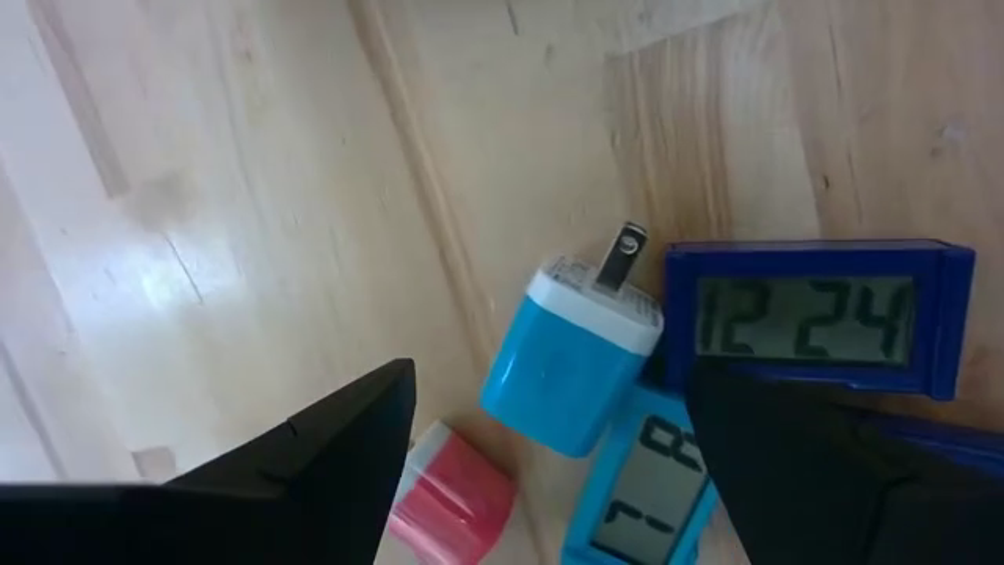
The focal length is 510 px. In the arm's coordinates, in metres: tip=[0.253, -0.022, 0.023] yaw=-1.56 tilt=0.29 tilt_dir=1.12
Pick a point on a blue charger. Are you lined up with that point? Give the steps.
Blue charger: pixel (568, 360)
Going straight down, the gripper lands at: (560, 361)
Gap right in the picture ≈ 0.002 m
Gap up in the picture ≈ 0.000 m
Picture right, in the arm's axes = (cos(yaw), sin(yaw)) = (cos(-1.56), sin(-1.56)) = (0.011, -1.000)
Picture up, in the arm's axes = (-sin(yaw), cos(yaw)) = (1.000, 0.011)
Move = gap right * picture right + gap up * picture up = 0.002 * (0.011, -1.000) + 0.000 * (1.000, 0.011) = (0.000, -0.002) m
New position = tip + move = (0.253, -0.022) + (0.000, -0.002) = (0.253, -0.024) m
Distance to move = sqrt(0.000^2 + (-0.002)^2) = 0.002 m
Lined up (within 0.02 m)? 0.002 < 0.02, so yes
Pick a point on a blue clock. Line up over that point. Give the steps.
Blue clock: pixel (808, 319)
Going straight down, the gripper lands at: (560, 361)
Gap right in the picture ≈ 0.055 m
Gap up in the picture ≈ 0.009 m
Picture right, in the arm's axes = (cos(yaw), sin(yaw)) = (cos(-1.56), sin(-1.56)) = (0.011, -1.000)
Picture up, in the arm's axes = (-sin(yaw), cos(yaw)) = (1.000, 0.011)
Move = gap right * picture right + gap up * picture up = 0.055 * (0.011, -1.000) + 0.009 * (1.000, 0.011) = (0.010, -0.055) m
New position = tip + move = (0.253, -0.022) + (0.010, -0.055) = (0.263, -0.077) m
Distance to move = sqrt(0.010^2 + (-0.055)^2) = 0.056 m
Lined up already (within 0.02 m)? 0.056 >= 0.02, so no
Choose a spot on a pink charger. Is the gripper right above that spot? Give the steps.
Pink charger: pixel (455, 501)
Going straight down, the gripper lands at: (560, 361)
Gap right in the picture ≈ -0.030 m
Gap up in the picture ≈ -0.047 m
Picture right, in the arm's axes = (cos(yaw), sin(yaw)) = (cos(-1.56), sin(-1.56)) = (0.011, -1.000)
Picture up, in the arm's axes = (-sin(yaw), cos(yaw)) = (1.000, 0.011)
Move = gap right * picture right + gap up * picture up = -0.030 * (0.011, -1.000) + (-0.047) * (1.000, 0.011) = (-0.047, 0.029) m
New position = tip + move = (0.253, -0.022) + (-0.047, 0.029) = (0.206, 0.007) m
Distance to move = sqrt((-0.047)^2 + 0.029^2) = 0.055 m
Lined up (within 0.02 m)? 0.055 >= 0.02, so no
